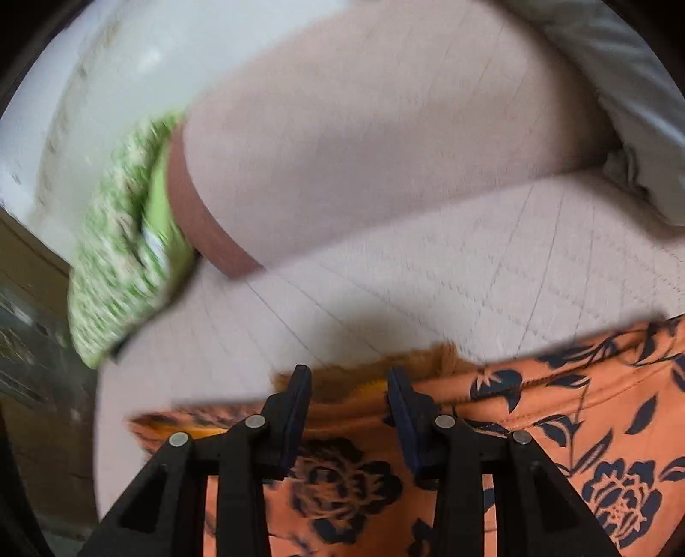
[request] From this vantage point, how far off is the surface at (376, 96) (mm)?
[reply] 180 mm
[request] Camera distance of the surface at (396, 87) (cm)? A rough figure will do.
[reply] 17 cm
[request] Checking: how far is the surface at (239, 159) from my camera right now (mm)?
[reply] 235 mm
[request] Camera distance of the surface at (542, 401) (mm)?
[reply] 103 mm
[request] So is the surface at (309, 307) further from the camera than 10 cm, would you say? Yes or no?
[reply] yes
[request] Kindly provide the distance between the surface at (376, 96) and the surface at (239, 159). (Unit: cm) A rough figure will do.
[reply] 15 cm
